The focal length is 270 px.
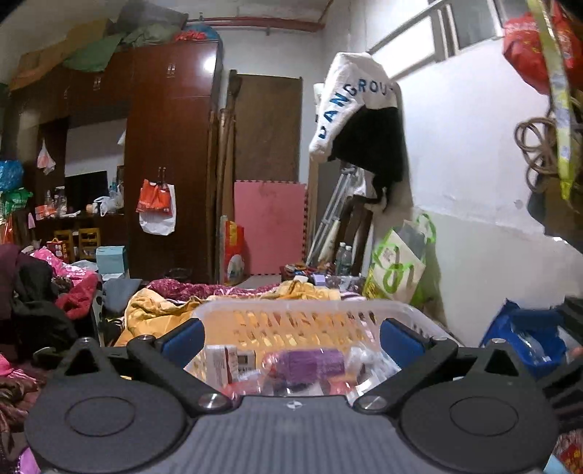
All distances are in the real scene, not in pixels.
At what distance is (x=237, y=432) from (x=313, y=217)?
267.5 centimetres

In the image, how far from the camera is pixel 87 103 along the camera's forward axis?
1.628 m

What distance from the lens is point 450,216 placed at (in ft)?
2.932

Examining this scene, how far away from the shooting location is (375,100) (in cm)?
112.1

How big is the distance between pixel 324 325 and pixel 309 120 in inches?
104.91

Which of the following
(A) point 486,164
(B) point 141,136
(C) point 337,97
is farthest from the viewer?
(B) point 141,136

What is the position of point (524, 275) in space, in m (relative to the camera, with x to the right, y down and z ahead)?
(0.664, 0.046, 0.562)

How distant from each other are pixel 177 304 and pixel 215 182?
1560 mm

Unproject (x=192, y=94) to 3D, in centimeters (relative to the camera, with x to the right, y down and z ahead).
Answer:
(-82.8, -136.1, 183.3)

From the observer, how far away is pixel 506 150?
23.37 inches

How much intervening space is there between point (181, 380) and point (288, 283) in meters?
1.179

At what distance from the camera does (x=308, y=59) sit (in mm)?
2328

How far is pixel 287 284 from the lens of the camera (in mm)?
1236

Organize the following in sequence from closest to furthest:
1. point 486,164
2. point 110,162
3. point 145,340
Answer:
point 145,340 < point 486,164 < point 110,162

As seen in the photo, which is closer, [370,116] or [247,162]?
[370,116]

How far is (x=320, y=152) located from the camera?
1081mm

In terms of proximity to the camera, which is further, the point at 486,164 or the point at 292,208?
the point at 292,208

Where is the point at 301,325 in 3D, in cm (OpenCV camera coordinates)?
(1.1, 8.4, 33.5)

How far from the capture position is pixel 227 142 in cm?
234.3

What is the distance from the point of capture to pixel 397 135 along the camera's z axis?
1152 mm

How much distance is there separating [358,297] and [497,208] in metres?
0.627

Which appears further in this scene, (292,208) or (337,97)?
(292,208)

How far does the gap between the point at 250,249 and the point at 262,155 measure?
3.113 ft
